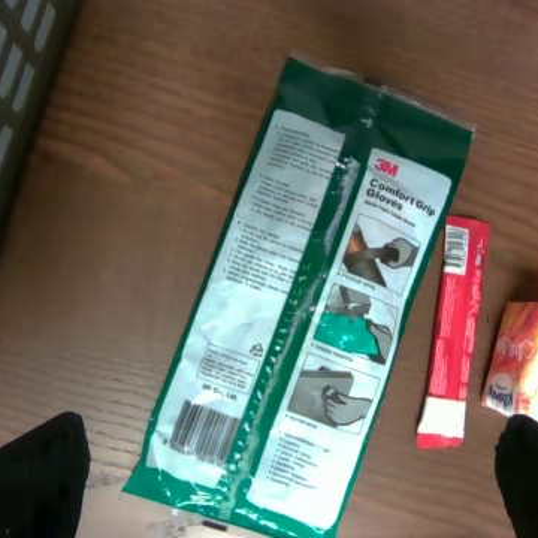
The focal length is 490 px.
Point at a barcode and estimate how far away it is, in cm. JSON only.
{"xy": [203, 432], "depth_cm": 29.8}
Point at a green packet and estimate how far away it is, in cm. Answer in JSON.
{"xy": [271, 398], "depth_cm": 30.5}
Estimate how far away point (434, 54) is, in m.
0.342
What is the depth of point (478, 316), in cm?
33.1
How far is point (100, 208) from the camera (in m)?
0.314
